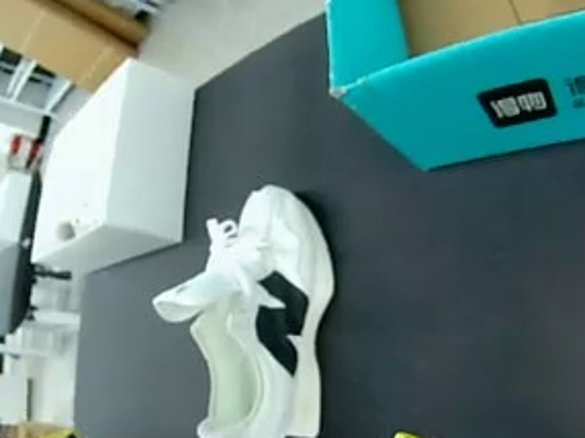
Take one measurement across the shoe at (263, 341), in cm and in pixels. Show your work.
Physical span ≈ 24.4 cm
Edges: (222, 221), (295, 436)
Apparent span = √((295 − 222)² + (436 − 221)²) = 227 px
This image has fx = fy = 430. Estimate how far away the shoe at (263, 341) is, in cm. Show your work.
Depth = focal length × physical span ÷ apparent span = 430 × 24.4 ÷ 227 = 46.2 cm
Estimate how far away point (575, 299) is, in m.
0.27
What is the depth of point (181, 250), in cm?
68.9
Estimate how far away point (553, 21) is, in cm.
16.5
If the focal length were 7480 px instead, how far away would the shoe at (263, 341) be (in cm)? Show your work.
Depth = focal length × physical span ÷ apparent span = 7480 × 24.4 ÷ 227 = 804.0 cm
